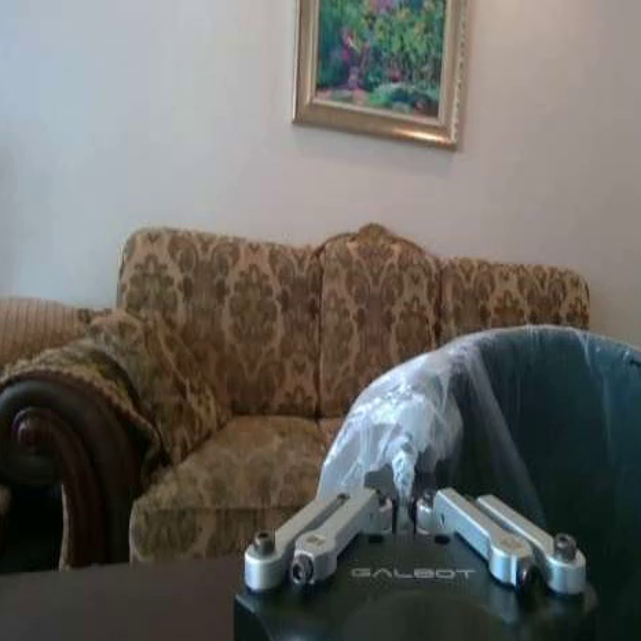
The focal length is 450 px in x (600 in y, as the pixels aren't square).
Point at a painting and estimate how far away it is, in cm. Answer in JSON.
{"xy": [380, 62], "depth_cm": 211.0}
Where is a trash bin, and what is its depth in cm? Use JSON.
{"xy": [612, 443], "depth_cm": 27.9}
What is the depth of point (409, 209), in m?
2.21
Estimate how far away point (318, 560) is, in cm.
14.8
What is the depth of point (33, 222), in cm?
181.8
